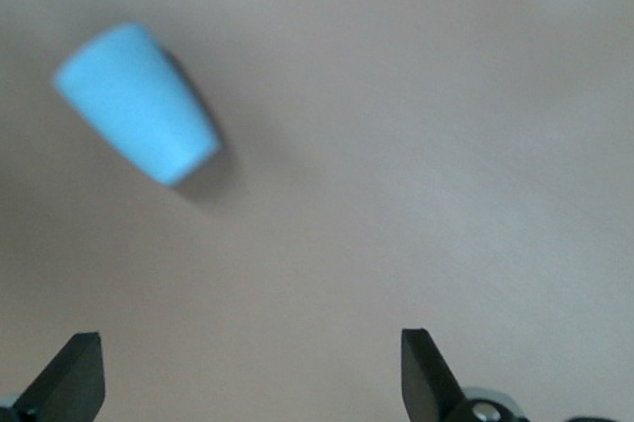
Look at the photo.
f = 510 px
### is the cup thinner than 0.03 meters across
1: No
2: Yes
1

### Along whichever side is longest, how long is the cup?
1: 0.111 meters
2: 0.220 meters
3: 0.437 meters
1

